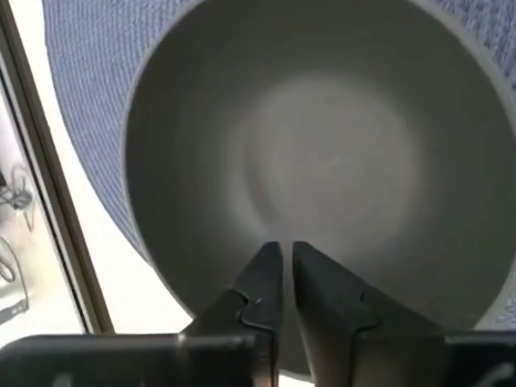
1. How far away from the viewer does the bowl @ 337,154 sit?
[A] 16.9 centimetres
[B] 40.3 centimetres
[C] 26.1 centimetres
A
2. Side offset from my fingertips to the bowl @ 337,154?
[A] right: 3.1 centimetres
[B] left: 3.1 centimetres
A
3. Looking at this wrist-camera photo, should the end effector go up or down to be pointed right at the bowl @ 337,154?
[A] down
[B] up
B
